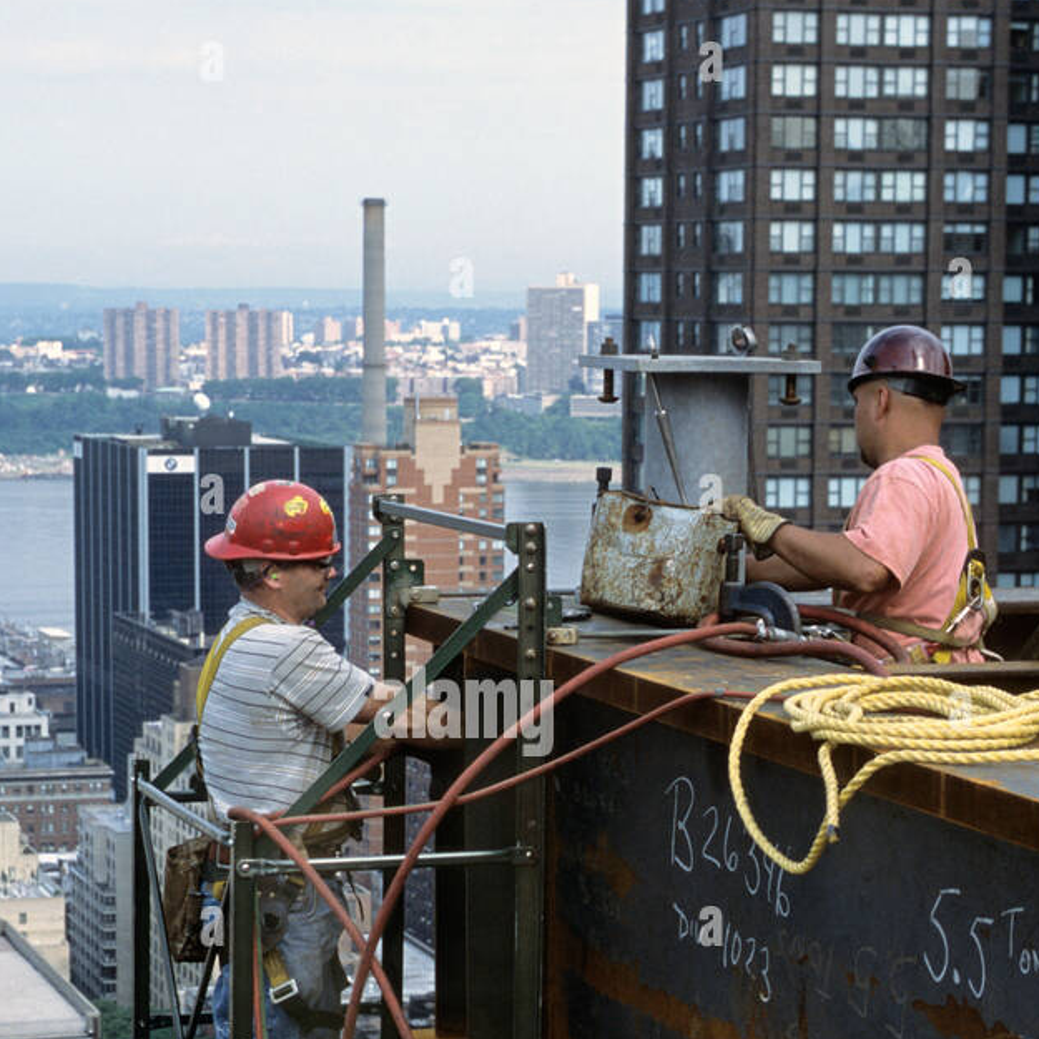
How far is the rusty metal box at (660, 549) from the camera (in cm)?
527.3
